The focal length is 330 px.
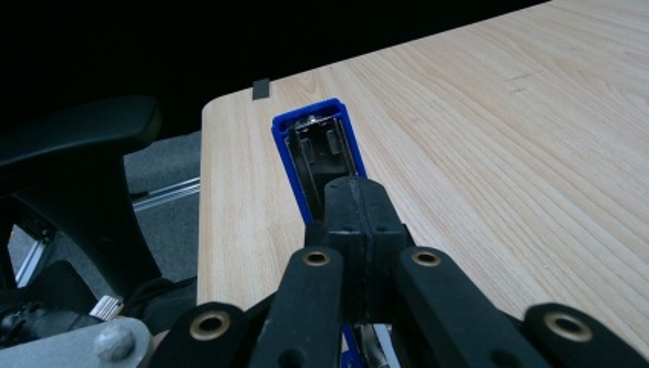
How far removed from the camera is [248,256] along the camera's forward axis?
0.220 metres

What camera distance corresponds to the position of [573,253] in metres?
0.180

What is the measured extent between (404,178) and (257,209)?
0.112m

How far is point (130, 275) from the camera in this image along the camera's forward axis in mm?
412

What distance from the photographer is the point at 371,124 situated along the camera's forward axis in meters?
0.306

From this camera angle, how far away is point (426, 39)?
0.423m

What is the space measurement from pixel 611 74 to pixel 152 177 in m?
1.511

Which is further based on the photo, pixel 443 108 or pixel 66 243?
pixel 66 243

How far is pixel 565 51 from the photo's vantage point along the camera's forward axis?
0.337 metres

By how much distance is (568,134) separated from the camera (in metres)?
0.248

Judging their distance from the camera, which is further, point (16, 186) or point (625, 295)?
point (16, 186)

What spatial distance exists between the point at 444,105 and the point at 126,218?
36.2 cm

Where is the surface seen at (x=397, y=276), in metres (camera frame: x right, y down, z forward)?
(0.016, 0.020, 0.072)

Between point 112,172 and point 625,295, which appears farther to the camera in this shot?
point 112,172

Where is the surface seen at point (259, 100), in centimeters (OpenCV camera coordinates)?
(-7.4, -9.6, 38.2)

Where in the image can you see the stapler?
[317, 154]

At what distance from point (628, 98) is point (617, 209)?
0.130m

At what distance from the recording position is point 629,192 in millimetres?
202
